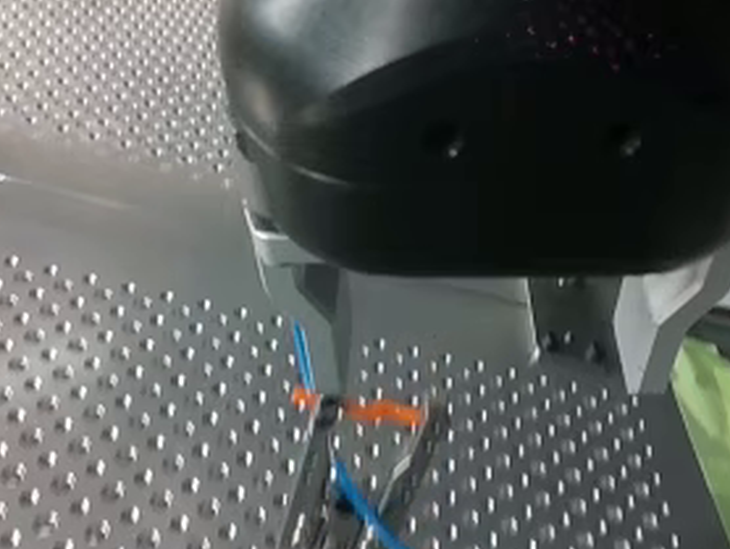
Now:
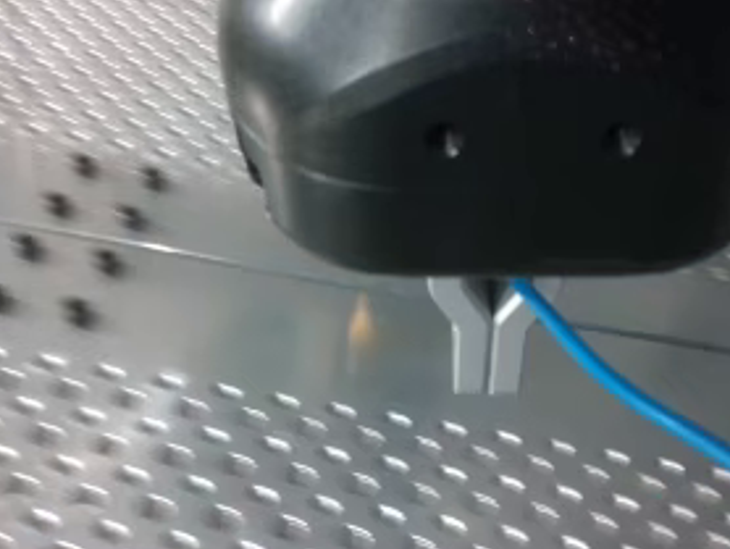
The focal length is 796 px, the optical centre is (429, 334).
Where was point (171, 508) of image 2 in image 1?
out of view
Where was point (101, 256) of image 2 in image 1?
out of view
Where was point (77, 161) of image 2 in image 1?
out of view
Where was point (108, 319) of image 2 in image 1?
out of view
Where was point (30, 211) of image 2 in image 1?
out of view
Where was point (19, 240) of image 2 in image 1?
out of view
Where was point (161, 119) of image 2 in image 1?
out of view
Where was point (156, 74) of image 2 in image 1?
out of view
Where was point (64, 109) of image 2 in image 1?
out of view
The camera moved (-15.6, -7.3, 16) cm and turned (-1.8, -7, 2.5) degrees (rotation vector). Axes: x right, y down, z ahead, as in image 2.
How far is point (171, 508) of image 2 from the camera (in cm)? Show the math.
In image 1: out of view, so can't triangulate
Estimated depth ≈ 24.4 cm
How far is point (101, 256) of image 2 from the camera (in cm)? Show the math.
In image 1: out of view, so can't triangulate
Estimated depth ≈ 31.9 cm
